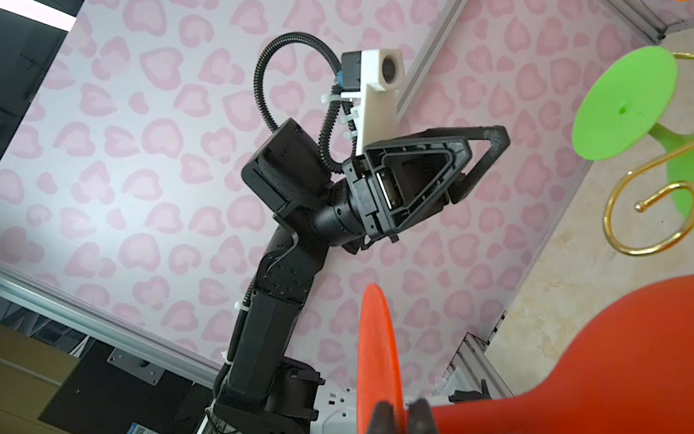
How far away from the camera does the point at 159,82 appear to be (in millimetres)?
776

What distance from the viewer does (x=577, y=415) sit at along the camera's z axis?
4.57 inches

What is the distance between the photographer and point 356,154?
0.35m

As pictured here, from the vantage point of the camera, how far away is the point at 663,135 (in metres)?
0.24

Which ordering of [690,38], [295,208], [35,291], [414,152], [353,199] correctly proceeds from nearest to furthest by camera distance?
[414,152] < [353,199] < [295,208] < [690,38] < [35,291]

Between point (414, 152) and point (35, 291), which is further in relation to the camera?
point (35, 291)

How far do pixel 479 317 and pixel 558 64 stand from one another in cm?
54.0

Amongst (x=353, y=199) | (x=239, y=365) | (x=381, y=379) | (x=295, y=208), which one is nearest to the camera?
(x=381, y=379)

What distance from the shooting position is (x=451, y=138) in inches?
10.69

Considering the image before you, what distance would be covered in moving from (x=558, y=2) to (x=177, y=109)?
0.78 m

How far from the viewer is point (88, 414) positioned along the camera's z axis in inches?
35.35

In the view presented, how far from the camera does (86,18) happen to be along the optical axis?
0.75 m

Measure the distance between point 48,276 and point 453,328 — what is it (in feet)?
2.58

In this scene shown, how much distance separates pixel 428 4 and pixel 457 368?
0.71 m

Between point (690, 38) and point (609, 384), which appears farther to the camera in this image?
point (690, 38)

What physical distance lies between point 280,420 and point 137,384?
53.9 cm

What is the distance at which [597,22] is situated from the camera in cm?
78.6

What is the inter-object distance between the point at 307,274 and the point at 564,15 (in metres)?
0.75

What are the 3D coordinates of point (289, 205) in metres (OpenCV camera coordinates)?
(-0.051, -0.012, 0.398)

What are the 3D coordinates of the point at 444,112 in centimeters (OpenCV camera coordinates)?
(20.4, -20.1, 81.3)

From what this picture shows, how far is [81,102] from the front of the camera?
775mm

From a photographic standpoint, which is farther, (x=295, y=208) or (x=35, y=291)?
(x=35, y=291)

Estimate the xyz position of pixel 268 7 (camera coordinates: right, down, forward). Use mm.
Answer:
(-140, -363, 758)
